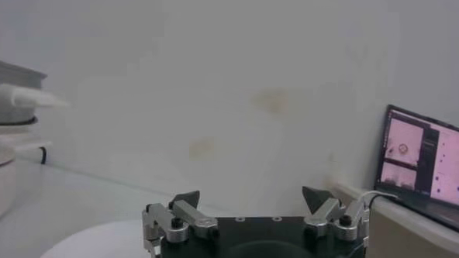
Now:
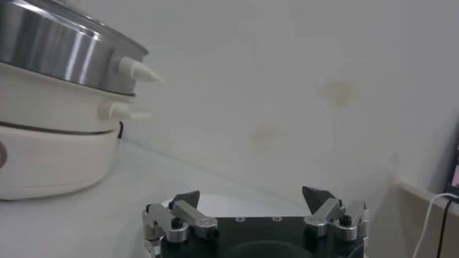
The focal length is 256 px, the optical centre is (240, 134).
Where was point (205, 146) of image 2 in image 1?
[140, 163]
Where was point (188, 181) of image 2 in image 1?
[117, 205]
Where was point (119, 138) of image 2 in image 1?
[43, 164]
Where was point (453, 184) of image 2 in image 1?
[382, 180]
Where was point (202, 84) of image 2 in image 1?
[132, 99]
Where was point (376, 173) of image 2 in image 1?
[314, 176]
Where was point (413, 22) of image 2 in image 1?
[335, 30]
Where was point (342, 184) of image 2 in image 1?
[282, 190]
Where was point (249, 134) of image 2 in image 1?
[185, 148]
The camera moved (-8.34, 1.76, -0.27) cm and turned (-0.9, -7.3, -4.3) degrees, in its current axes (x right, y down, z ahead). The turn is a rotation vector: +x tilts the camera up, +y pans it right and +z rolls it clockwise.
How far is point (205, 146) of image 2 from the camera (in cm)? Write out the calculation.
In image 1: (140, 163)
Lens distortion: small
With the camera's turn undone = (140, 163) rotated by (0.9, 7.3, 4.3) degrees = (174, 152)
Parallax in x = 174 - 205 = -31 px
Pixels from centre = 174 - 240 = -66 px
Depth = (focal length * move right - pixels from centre * move ahead) / parallax = (256 * (-8.34) - (-66) * (-0.27)) / (-31) = (-2135.04 - 17.82) / (-31) = -2152.86 / (-31) = 69.4 cm
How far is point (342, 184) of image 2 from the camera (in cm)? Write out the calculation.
In image 1: (282, 190)
Lens distortion: small
With the camera's turn undone = (282, 190) rotated by (0.9, 7.3, 4.3) degrees = (312, 192)
Parallax in x = 312 - 342 = -30 px
Pixels from centre = 312 - 240 = 72 px
Depth = (focal length * move right - pixels from centre * move ahead) / parallax = (256 * (-8.34) - 72 * (-0.27)) / (-30) = (-2135.04 - (-19.44)) / (-30) = -2115.6 / (-30) = 70.5 cm
